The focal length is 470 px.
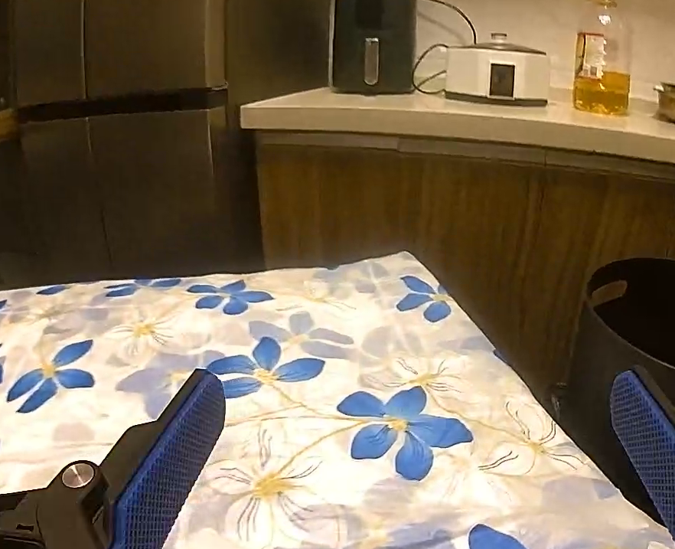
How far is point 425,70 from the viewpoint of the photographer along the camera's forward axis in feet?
4.076

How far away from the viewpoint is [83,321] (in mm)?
461

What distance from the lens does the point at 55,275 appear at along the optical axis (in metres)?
1.215

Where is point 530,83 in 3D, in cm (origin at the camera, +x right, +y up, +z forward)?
(44.5, 45.1, 98.3)

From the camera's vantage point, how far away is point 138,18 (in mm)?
806

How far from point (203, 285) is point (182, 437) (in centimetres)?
48.3

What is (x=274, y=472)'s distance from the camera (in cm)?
29.5

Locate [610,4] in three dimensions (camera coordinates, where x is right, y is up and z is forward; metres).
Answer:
(0.661, 0.679, 0.899)

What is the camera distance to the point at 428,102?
0.985 m

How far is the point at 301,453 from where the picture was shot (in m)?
0.311

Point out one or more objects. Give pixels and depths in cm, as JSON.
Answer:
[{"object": "flowered cushion", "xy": [283, 435], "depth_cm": 32.6}]

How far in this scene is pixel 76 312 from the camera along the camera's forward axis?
478 millimetres

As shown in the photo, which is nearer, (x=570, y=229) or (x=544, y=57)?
(x=570, y=229)

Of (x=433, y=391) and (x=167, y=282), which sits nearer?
(x=433, y=391)

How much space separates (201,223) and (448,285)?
21.18 inches

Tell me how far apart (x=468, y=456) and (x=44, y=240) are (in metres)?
1.299

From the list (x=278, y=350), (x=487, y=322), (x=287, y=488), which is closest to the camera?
(x=287, y=488)

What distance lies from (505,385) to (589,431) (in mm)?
86
